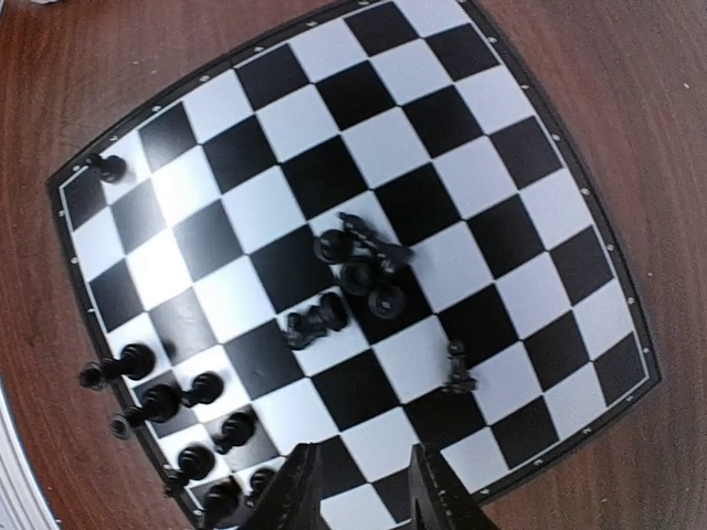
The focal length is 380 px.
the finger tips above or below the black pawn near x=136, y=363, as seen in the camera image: below
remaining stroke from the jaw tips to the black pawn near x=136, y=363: 6.2 cm
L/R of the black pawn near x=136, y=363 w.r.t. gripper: left
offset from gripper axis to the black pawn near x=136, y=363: left 11.2 cm / down 2.3 cm
